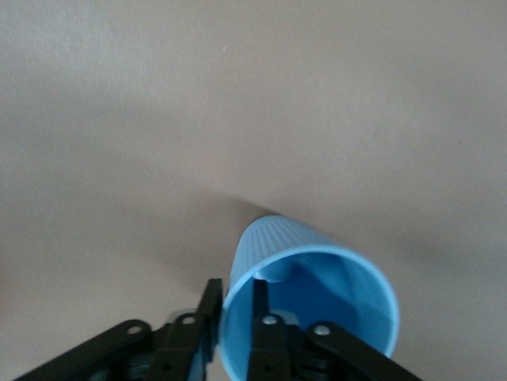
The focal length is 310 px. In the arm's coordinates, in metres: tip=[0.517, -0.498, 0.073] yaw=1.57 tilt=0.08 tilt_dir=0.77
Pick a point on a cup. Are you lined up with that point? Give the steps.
Cup: pixel (319, 281)
Spot straight below the gripper: (236, 310)
Offset right in the picture ~ 0.058 m
Offset up in the picture ~ -0.009 m, after correcting for the viewing angle (in raw pixels, the point is above the landing spot)
Picture right, in the arm's axes = (cos(yaw), sin(yaw)) = (cos(1.57), sin(1.57)) = (0.001, 1.000)
Picture up, in the arm's axes = (-sin(yaw), cos(yaw)) = (-1.000, 0.001)
Move = offset right * picture right + offset up * picture up = 0.058 * (0.001, 1.000) + (-0.009) * (-1.000, 0.001) = (0.009, 0.058) m
Goal = tip + move = (0.517, -0.498) + (0.009, 0.058) = (0.526, -0.440) m
Length of the move = sqrt(0.009**2 + 0.058**2) = 0.059 m
Lined up (within 0.02 m)? 0.059 >= 0.02, so no
